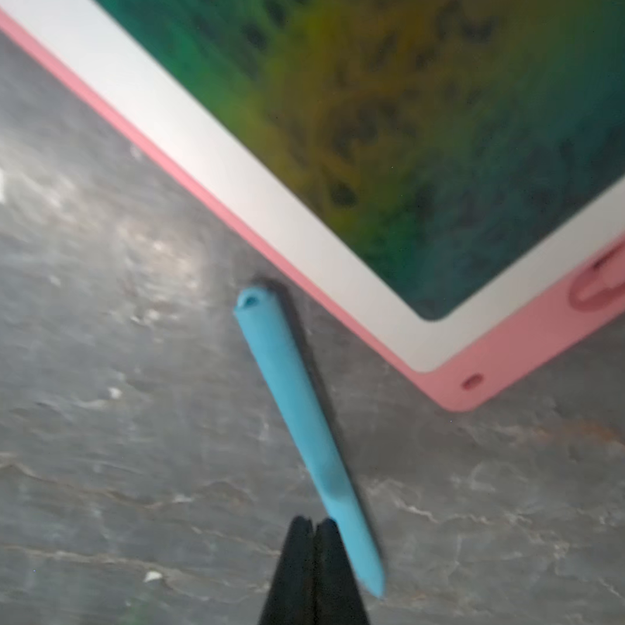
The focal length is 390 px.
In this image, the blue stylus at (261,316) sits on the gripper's left.
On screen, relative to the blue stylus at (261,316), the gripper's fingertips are lower.
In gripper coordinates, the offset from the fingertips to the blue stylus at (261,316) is 1.3 cm to the left, 5.3 cm up and 0.5 cm forward.
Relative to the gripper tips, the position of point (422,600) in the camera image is lower.
